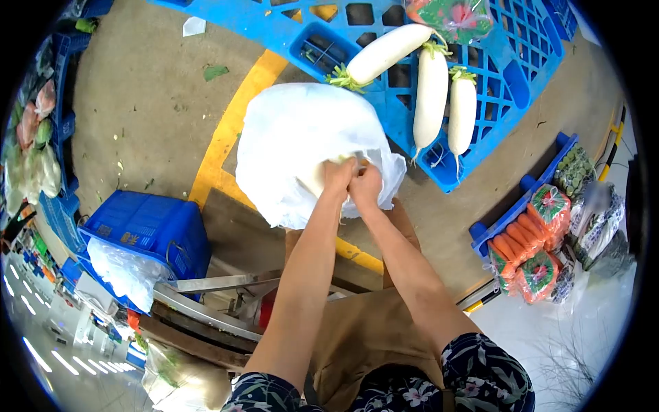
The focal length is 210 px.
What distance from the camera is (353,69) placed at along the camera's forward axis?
0.368 metres

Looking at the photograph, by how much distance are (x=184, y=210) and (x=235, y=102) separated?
490 mm

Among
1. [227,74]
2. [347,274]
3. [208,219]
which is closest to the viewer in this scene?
[227,74]

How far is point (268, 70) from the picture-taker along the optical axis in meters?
0.513

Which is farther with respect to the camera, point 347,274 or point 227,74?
point 347,274

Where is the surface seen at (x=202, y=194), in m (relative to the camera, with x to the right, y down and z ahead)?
(-0.510, -0.059, 0.810)

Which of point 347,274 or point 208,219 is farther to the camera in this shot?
point 347,274

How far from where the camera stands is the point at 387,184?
0.462 metres

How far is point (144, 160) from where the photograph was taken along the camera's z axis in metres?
0.663

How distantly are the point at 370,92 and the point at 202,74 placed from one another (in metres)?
0.524

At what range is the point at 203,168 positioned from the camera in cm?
72.7

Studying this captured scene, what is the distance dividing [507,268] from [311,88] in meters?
1.115

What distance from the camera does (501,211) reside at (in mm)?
949

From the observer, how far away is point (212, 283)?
59.9 cm

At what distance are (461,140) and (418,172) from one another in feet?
0.973

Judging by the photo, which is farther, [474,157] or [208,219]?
[208,219]

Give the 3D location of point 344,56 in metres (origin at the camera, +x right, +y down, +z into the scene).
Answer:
(0.067, -0.432, 0.485)

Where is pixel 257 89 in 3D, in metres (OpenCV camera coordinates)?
(-0.192, -0.361, 0.548)

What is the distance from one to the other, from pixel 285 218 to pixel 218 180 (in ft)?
1.331

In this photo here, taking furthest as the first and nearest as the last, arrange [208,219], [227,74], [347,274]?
[347,274], [208,219], [227,74]

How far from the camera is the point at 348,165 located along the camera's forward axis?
0.430 metres

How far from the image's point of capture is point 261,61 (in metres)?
0.494

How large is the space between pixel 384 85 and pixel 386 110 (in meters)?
0.068
